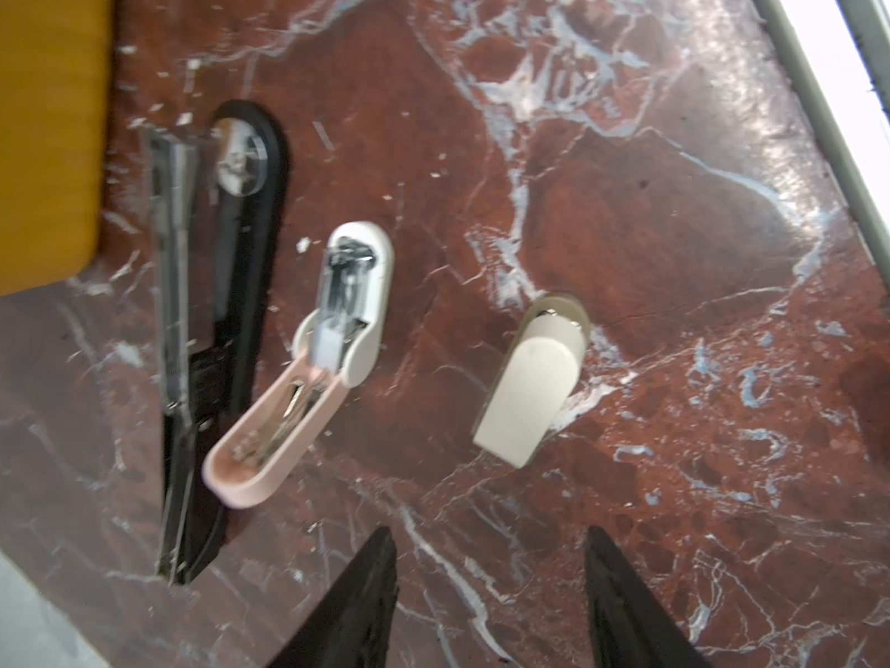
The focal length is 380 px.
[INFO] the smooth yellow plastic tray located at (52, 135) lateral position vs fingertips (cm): left: 18.3
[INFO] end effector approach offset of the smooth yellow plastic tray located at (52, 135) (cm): 11.7
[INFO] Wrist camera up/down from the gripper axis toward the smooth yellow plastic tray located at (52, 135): up
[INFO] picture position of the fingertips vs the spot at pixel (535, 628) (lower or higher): higher
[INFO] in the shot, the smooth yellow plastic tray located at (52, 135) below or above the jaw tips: above
